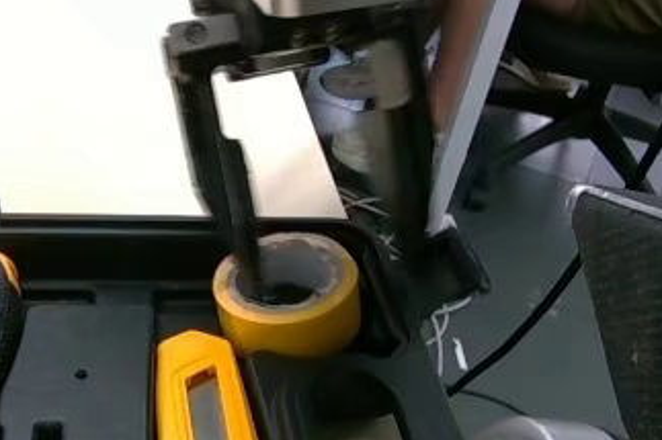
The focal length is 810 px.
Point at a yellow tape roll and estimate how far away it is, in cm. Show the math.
Pixel: (314, 324)
Opposite edges: (214, 295), (357, 295)
Size in the image = 357 - 214 = 143 px
Real size ≈ 4.6 cm
Distance from the camera = focal length · real size / size in the image = 810 · 4.6 / 143 = 26.1 cm
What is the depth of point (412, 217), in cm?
25.4
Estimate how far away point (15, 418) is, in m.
0.22
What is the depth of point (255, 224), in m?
0.26
